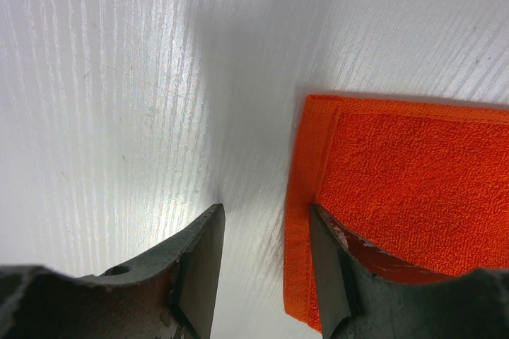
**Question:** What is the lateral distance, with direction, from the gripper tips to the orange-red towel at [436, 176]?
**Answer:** Approximately 7.5 centimetres right.

